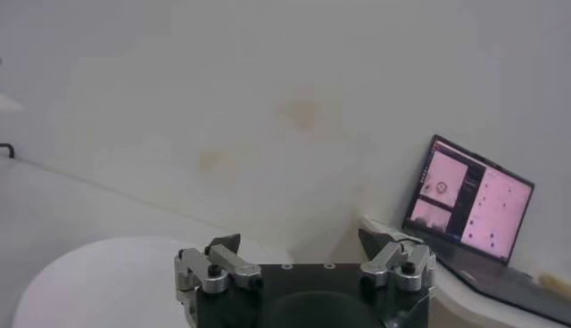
Taking 30 cm as the threshold, is the spot at (293, 231) beyond it from the camera?
A) Yes
B) No
A
Check if the spot at (286, 275) is closer to camera than the spot at (314, 166).
A) Yes
B) No
A
Does the spot at (88, 312) lie farther from the camera than the laptop near (468, 209)?
A) Yes
B) No
B
Estimate the distance between the camera and the spot at (408, 26).
A) 43 cm
B) 68 cm
B
